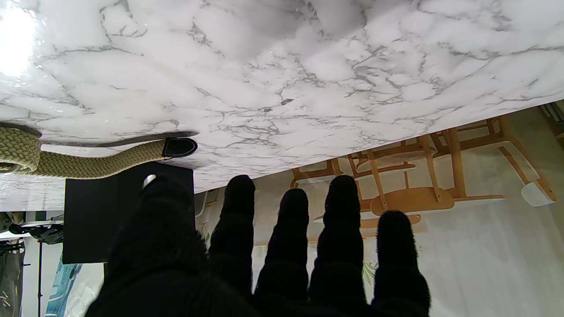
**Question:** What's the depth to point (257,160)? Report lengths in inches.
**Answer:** The depth is 17.7 inches.

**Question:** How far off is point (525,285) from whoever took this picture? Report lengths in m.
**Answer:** 0.455 metres or so.

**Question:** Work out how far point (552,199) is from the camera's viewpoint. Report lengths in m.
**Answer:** The camera is 0.477 metres from point (552,199).

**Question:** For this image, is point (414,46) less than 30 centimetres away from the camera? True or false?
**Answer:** true

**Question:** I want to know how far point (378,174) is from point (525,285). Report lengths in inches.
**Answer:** approx 13.8 inches

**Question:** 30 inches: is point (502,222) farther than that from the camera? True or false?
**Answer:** false

